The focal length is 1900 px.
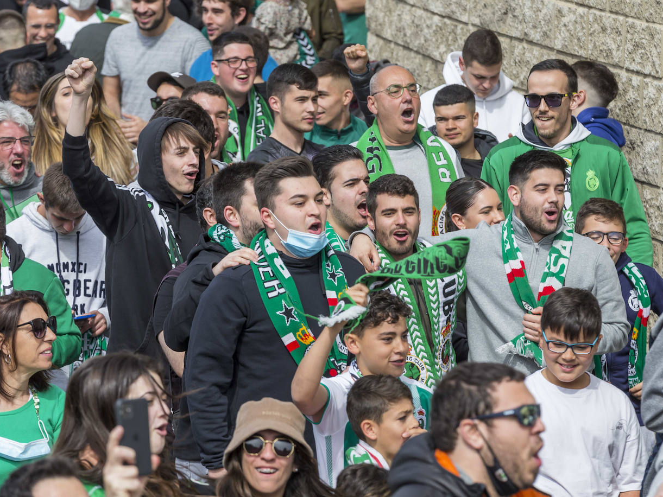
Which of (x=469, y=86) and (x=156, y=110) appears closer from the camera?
(x=156, y=110)

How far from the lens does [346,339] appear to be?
29.8ft

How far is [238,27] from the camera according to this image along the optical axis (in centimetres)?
1792

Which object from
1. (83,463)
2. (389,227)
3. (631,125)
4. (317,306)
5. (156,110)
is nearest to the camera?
(83,463)

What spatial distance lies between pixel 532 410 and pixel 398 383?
9.34 feet

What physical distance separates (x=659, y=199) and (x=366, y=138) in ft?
7.97

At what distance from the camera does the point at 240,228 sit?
32.8 feet

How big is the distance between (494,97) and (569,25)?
2.88 ft

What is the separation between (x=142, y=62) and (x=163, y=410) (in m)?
11.6

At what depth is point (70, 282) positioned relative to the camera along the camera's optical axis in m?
12.0

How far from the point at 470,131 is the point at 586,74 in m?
1.00

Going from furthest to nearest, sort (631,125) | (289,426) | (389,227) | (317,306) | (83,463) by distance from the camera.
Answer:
(631,125) > (389,227) > (317,306) > (289,426) > (83,463)

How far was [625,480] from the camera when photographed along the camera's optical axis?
351 inches

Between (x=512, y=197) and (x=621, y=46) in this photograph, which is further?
(x=621, y=46)

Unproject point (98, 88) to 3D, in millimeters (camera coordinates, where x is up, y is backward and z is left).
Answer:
(1174, -13928, 1705)

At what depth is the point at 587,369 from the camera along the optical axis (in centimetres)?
968

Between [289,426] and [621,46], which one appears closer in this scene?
[289,426]

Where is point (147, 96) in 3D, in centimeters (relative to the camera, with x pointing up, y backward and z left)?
(140, -1759, 170)

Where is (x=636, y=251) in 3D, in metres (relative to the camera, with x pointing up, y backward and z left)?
(-0.02, -12.56, -2.01)

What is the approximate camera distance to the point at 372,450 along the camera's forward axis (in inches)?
331

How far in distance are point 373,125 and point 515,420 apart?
27.1 ft

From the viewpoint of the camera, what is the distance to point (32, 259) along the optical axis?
11.9m

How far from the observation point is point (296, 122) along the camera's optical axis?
14.5 meters
